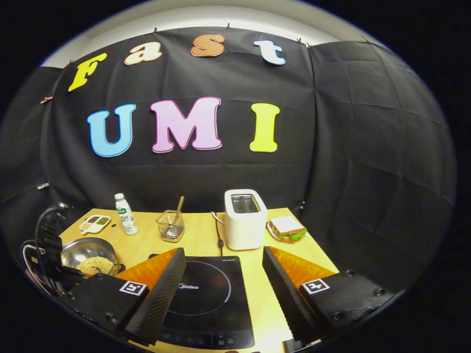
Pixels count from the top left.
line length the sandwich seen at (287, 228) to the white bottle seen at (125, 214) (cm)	62.8
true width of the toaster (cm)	12.2
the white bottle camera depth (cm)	53.8
